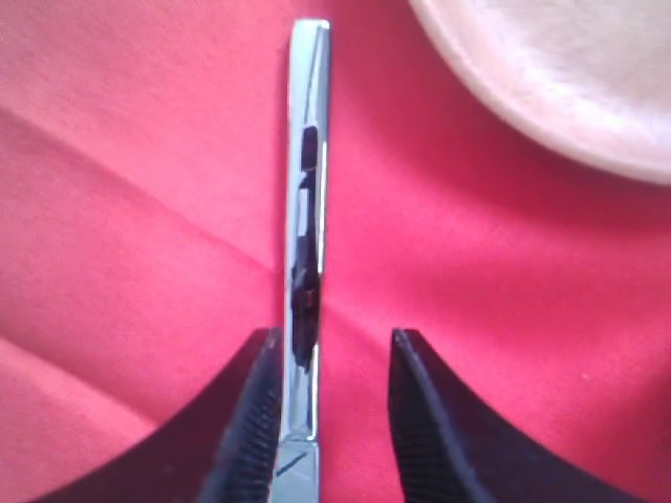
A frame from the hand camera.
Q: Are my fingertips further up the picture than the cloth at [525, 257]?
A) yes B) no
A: B
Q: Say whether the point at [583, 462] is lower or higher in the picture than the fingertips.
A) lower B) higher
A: A
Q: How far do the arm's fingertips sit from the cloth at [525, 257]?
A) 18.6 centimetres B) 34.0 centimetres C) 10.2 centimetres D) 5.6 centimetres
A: D
